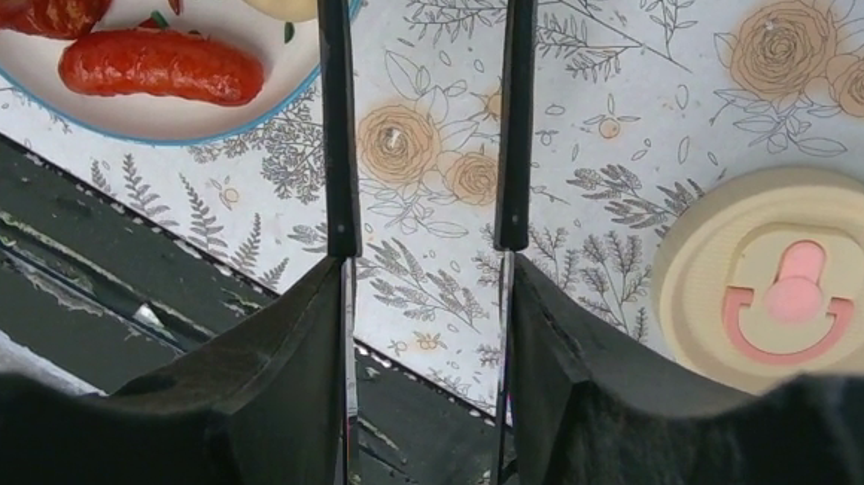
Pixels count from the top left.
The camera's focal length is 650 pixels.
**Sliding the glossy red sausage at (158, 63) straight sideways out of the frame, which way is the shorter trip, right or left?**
left

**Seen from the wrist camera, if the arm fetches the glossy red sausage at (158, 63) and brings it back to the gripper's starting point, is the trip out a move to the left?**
yes

